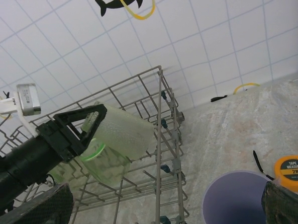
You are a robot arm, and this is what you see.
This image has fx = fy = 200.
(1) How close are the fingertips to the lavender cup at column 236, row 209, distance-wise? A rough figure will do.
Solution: 22 cm.
